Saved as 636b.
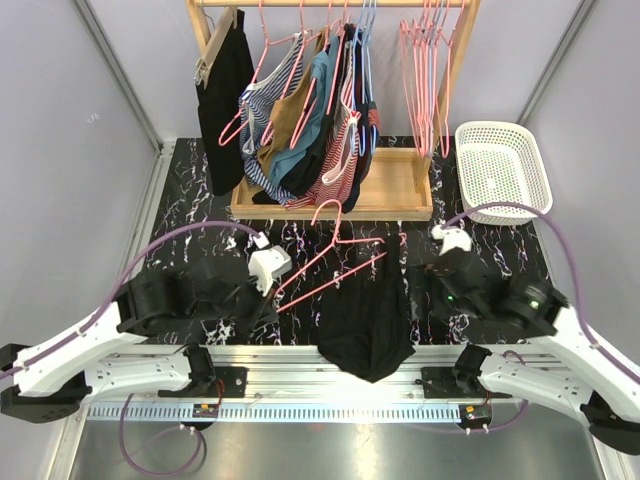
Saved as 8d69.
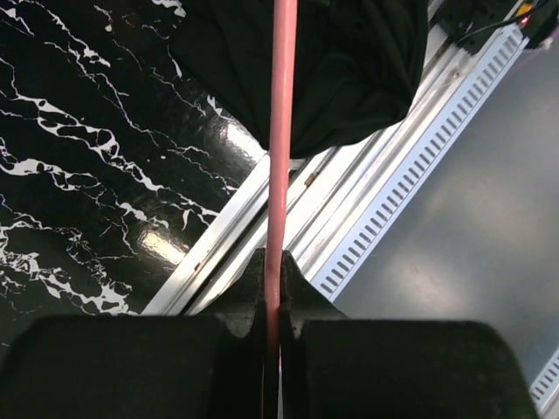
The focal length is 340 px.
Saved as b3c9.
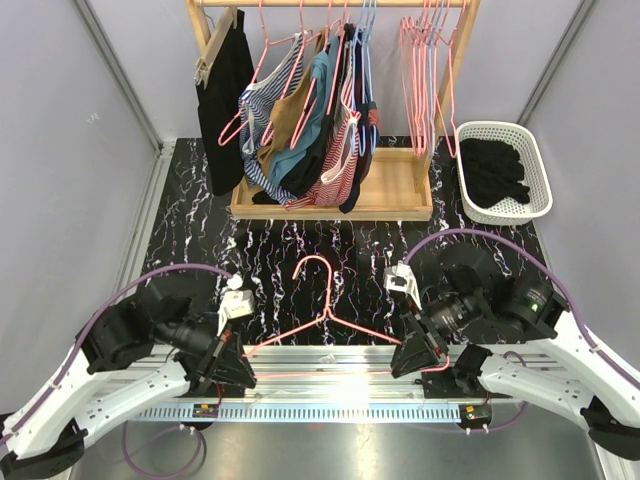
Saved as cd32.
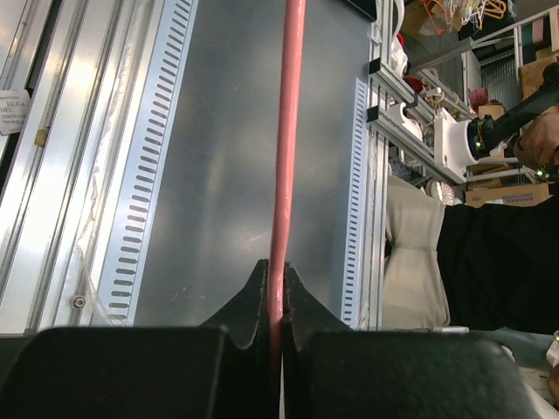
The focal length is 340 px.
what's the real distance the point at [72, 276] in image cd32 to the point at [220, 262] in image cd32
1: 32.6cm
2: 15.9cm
2: 15.9cm
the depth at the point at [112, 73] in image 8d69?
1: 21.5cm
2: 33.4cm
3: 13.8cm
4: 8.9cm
2: 33.4cm
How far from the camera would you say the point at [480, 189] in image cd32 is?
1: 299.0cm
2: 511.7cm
1: 299.0cm
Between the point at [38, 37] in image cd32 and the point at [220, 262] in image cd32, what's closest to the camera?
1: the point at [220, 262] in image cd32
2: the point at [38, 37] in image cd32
2: the point at [38, 37] in image cd32
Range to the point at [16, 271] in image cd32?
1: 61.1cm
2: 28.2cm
2: 28.2cm
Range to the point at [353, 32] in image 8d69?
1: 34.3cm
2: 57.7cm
1: 34.3cm
